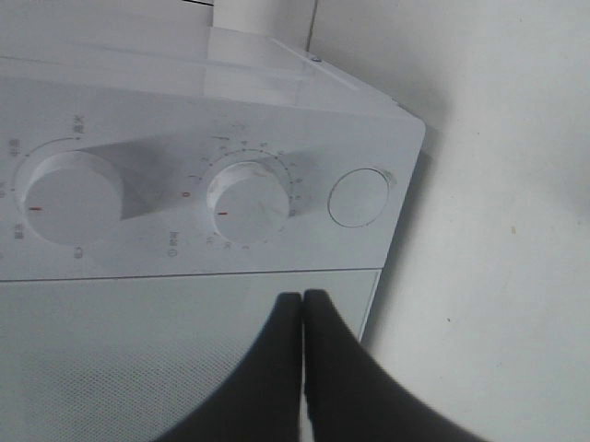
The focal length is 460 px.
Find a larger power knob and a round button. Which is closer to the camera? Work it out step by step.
Larger power knob: pixel (72, 195), depth ≈ 18.6 cm
Round button: pixel (359, 195), depth ≈ 24.0 cm
Comparison: 18.6 < 24.0
Closer: larger power knob
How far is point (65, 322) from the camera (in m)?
0.231
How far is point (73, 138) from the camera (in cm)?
19.1
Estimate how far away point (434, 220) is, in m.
0.247
